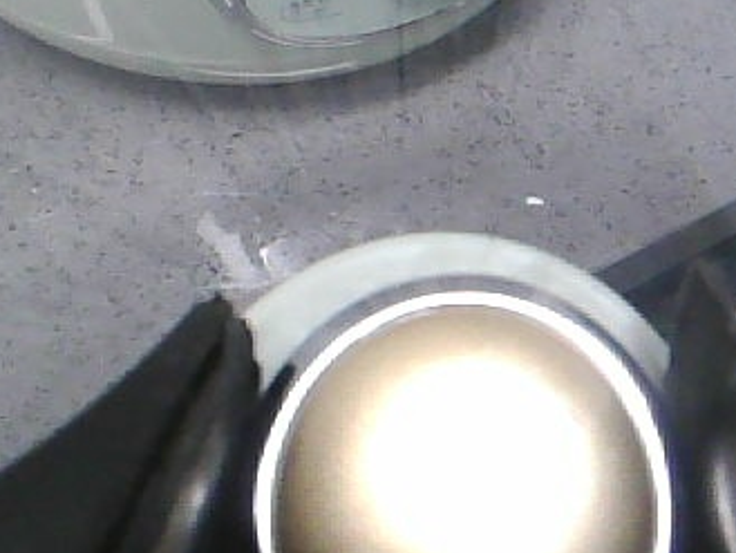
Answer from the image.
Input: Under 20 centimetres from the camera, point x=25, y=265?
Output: no
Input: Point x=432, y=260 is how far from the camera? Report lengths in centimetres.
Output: 12.5 centimetres
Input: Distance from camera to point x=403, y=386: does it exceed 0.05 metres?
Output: yes
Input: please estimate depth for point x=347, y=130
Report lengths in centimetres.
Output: 37.4 centimetres
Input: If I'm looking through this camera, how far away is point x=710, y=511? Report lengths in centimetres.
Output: 10.2 centimetres
